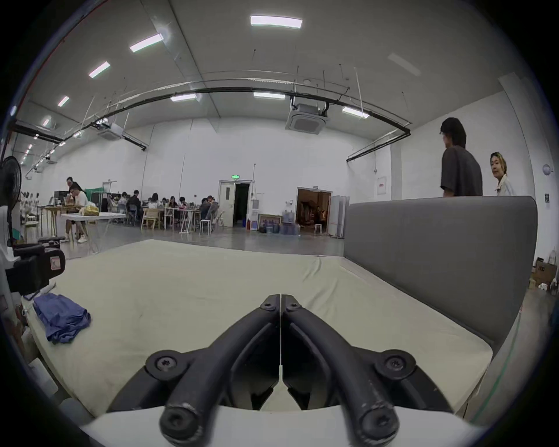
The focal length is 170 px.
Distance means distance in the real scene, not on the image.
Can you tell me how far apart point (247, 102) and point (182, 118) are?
355.7 cm

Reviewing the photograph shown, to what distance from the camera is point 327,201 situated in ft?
26.47

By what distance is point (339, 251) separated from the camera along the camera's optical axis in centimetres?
444.4

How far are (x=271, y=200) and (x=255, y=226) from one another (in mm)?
1311

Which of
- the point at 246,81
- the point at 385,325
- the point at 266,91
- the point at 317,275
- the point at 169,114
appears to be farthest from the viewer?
the point at 169,114

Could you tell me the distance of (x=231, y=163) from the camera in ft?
22.71

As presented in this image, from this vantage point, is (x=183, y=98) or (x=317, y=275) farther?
(x=183, y=98)

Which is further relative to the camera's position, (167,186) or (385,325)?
(167,186)

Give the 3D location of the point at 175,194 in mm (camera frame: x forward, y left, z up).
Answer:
(6702, 4885, 1350)

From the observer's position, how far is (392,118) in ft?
15.18

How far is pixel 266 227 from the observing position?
21.923 feet

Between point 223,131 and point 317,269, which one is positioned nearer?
point 317,269

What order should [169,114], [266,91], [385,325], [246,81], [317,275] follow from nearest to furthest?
[385,325] < [317,275] < [266,91] < [246,81] < [169,114]

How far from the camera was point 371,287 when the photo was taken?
0.79 meters

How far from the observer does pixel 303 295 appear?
70.2 centimetres

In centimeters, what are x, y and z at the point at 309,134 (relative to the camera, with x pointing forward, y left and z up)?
(714.6, -146.5, 426.6)

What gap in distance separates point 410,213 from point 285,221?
6319 millimetres

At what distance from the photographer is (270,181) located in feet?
23.53

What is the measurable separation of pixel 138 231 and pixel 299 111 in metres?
5.62

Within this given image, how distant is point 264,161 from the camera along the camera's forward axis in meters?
7.08

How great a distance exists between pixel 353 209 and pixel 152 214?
5557 mm

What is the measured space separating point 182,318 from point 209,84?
6.75 m

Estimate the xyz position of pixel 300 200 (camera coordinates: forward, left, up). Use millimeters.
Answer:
(7961, -1003, 1134)
